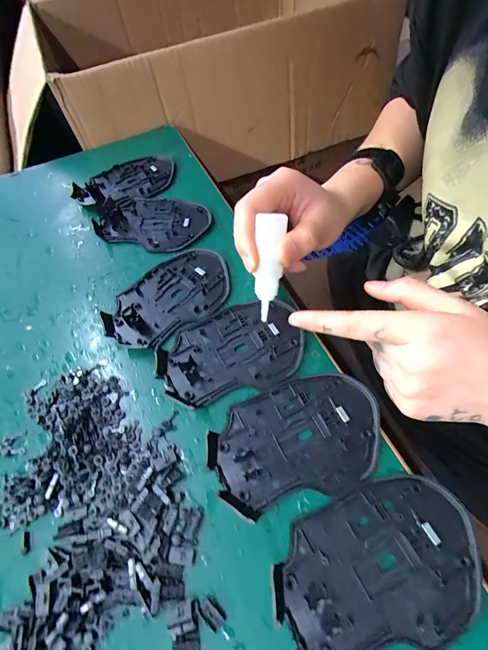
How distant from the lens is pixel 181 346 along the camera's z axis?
0.245 meters

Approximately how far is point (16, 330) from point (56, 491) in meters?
0.144

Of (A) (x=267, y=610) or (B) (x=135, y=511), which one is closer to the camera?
(A) (x=267, y=610)

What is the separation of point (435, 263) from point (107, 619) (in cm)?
32.4

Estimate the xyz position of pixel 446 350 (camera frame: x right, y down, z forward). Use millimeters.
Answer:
(121, 15, 185)

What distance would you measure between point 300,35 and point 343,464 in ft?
1.637

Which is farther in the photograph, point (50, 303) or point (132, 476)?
point (50, 303)

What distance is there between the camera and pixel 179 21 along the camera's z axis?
650 mm

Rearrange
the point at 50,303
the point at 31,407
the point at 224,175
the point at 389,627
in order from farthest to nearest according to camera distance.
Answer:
the point at 224,175 > the point at 50,303 > the point at 31,407 > the point at 389,627

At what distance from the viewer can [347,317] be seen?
210 mm

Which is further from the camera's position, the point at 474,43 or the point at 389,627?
the point at 474,43

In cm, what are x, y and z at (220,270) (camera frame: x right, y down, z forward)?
(-2.1, -4.9, 28.1)

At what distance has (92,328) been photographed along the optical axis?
262 mm

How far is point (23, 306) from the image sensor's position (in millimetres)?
278

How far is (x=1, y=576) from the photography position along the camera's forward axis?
17.6 cm

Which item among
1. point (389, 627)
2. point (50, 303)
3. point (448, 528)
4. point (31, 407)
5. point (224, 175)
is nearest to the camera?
point (389, 627)

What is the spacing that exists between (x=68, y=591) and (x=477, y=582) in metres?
0.215

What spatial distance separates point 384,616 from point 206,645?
9.2 cm

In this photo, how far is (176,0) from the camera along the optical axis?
0.590 m

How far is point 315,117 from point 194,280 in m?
0.399

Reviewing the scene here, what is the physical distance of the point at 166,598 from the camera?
0.166 metres

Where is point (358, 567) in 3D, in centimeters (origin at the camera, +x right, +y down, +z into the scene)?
(6.2, 13.3, 17.0)

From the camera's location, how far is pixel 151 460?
20.4 centimetres
